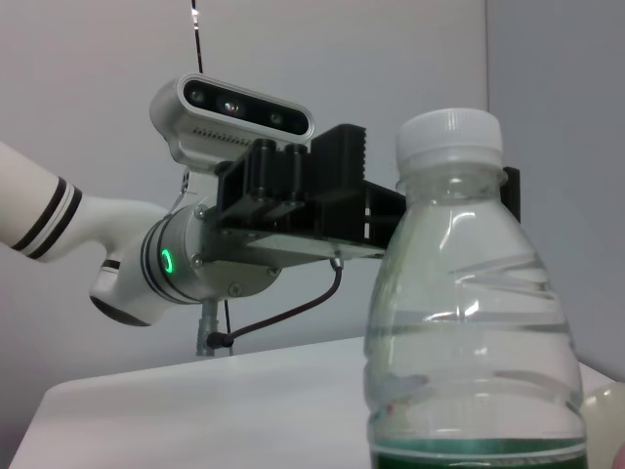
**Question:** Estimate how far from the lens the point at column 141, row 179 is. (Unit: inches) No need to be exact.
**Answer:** That's 28 inches.

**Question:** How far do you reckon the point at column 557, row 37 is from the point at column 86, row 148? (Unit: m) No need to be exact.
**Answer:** Just about 0.55 metres.

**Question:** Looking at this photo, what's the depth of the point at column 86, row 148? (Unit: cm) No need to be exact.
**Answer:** It's roughly 69 centimetres from the lens.

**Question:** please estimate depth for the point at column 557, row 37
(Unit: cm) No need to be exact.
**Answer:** 66 centimetres or so.

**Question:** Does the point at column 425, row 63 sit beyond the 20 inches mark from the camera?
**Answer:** yes

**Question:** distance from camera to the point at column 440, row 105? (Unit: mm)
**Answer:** Depth: 798 millimetres.

